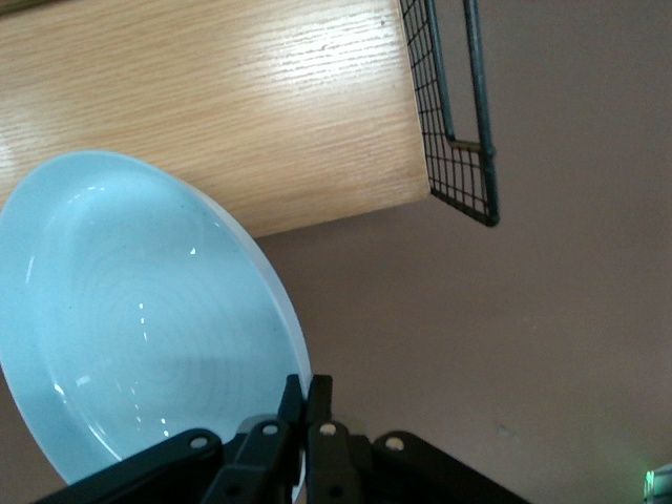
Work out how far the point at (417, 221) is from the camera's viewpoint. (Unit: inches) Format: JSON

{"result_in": 16.1}

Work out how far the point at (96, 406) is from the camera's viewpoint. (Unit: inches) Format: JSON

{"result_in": 8.2}

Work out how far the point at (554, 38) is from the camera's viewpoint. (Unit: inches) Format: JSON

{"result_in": 14.3}

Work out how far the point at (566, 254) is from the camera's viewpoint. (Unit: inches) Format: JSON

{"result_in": 16.7}

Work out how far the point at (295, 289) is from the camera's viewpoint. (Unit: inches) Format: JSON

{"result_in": 16.8}

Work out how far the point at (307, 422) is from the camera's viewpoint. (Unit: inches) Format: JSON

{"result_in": 4.9}

